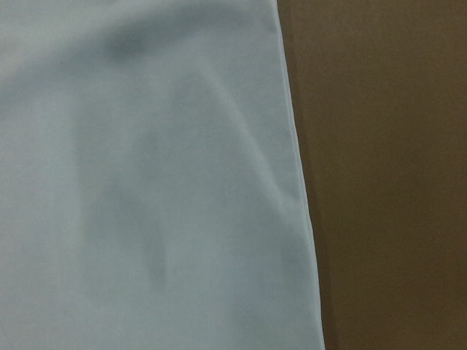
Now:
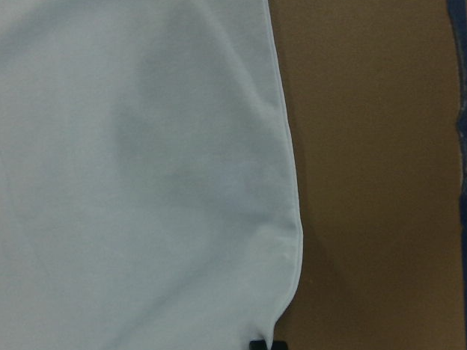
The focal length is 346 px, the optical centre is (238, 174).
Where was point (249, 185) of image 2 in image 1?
[264, 286]
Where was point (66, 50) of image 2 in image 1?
[54, 119]
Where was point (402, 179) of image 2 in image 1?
[435, 286]
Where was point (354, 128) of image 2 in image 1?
[383, 226]
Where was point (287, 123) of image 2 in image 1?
[307, 217]
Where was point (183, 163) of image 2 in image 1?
[188, 257]
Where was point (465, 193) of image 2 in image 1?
out of view
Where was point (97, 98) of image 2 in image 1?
[89, 177]
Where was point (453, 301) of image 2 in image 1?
out of view
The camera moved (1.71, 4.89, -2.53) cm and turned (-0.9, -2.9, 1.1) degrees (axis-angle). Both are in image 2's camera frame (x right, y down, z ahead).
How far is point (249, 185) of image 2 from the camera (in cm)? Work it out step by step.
Match in image 1: (264, 286)
Lens distortion: small
With the camera's turn undone = (264, 286) rotated by (0.9, 2.9, -1.1) degrees = (284, 280)
Shift in y = 280 - 185 = 95 px
Pixels from centre = 280 - 174 = 106 px
Depth = (focal length × move down - pixels from centre × move ahead) / shift = (346 × 4.89 - 106 × (-2.53)) / 95 = (1691.94 - (-268.18)) / 95 = 1960.12 / 95 = 20.6 cm
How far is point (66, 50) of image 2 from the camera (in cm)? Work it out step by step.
Match in image 1: (54, 119)
Lens distortion: small
With the camera's turn undone = (54, 119) rotated by (0.9, 2.9, -1.1) degrees = (74, 118)
Shift in y = 118 - 50 = 68 px
Pixels from centre = 118 - 174 = -56 px
Depth = (focal length × move down - pixels from centre × move ahead) / shift = (346 × 4.89 - (-56) × (-2.53)) / 68 = (1691.94 - 141.68) / 68 = 1550.26 / 68 = 22.8 cm
